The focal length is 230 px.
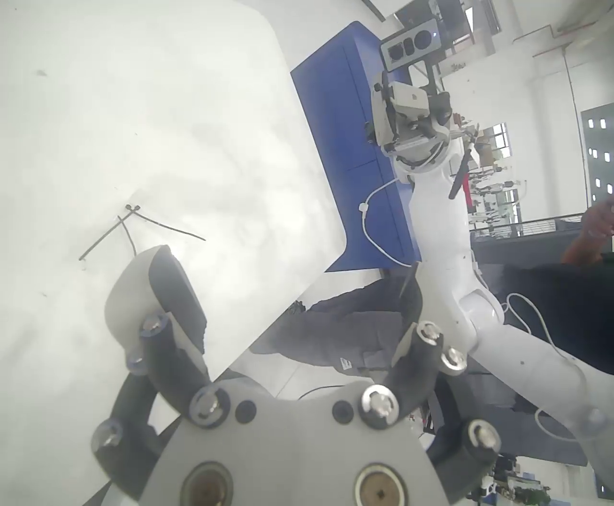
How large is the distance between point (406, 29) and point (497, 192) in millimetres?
5482

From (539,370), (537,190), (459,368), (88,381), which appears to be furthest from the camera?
(537,190)

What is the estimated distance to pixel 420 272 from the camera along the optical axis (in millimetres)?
112

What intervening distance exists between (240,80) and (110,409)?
1.745ft

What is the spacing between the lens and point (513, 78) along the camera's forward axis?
3879mm

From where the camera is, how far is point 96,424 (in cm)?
21.6

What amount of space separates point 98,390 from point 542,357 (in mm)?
571

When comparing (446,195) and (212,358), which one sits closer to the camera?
(212,358)

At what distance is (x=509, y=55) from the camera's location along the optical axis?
12.462ft

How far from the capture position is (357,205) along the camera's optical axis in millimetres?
661

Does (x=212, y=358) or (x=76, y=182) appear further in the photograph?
(x=212, y=358)

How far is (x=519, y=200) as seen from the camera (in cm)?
420.3

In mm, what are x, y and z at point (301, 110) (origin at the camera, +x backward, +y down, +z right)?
(-552, -348, 7)

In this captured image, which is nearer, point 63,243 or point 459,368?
point 459,368

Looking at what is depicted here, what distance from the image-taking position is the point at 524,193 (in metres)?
4.141

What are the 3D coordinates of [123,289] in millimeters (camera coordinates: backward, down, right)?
(-82, 13, -64)

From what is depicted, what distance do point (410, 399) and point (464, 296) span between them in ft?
1.440

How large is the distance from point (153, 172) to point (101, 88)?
0.365ft

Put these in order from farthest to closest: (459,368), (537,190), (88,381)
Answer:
1. (537,190)
2. (88,381)
3. (459,368)

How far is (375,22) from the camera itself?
370.5 centimetres

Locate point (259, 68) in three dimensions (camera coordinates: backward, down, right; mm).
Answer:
(-461, -383, -79)

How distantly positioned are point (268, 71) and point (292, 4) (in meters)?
2.390

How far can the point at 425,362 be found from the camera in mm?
70
